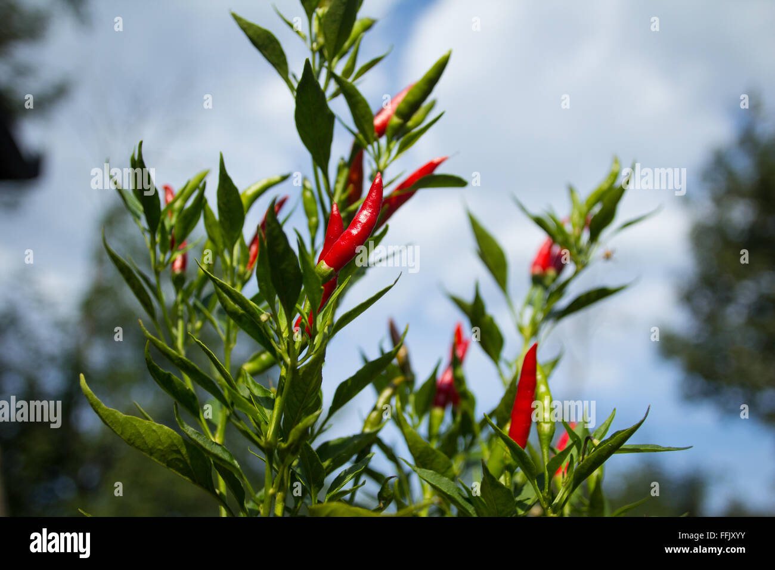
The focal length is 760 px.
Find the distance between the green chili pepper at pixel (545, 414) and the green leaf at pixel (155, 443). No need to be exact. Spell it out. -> one hundred sixty millimetres
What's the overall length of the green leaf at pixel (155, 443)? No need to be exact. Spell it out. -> sixty-two millimetres
